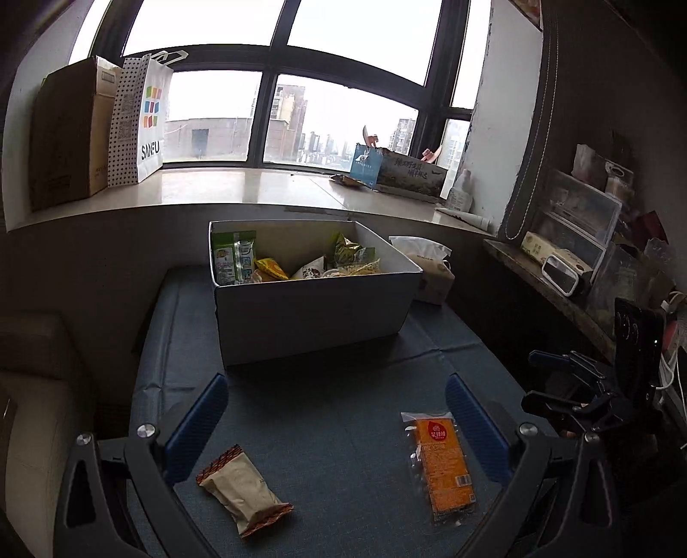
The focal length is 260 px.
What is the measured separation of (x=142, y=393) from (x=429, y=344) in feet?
1.432

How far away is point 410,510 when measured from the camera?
0.640 ft

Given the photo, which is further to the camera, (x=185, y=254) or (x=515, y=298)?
(x=515, y=298)

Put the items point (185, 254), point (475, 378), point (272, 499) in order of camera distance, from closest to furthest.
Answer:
point (272, 499)
point (475, 378)
point (185, 254)

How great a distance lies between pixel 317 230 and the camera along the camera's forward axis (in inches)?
19.19

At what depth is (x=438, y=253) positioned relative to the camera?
0.498 m

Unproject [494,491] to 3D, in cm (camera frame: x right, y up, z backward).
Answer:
(18.6, -23.2, -21.0)

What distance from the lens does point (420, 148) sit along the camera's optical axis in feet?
3.423

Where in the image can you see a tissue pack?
(429, 266)

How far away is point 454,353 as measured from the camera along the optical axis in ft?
1.383

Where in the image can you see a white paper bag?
(141, 120)

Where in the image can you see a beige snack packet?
(242, 489)

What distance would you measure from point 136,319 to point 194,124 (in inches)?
29.75

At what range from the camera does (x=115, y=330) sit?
486 mm

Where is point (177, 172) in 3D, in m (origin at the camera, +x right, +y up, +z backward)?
(-0.540, 0.419, -0.690)

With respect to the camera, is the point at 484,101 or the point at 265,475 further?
the point at 484,101

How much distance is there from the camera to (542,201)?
719mm

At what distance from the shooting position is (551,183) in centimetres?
66.9

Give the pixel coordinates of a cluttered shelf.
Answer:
[570,258]

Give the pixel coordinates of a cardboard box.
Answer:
(64, 133)

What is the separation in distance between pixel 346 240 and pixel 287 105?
0.760m

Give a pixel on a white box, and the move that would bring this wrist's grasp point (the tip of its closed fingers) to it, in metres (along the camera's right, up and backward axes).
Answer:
(313, 318), offset (-0.031, 0.009, -0.196)
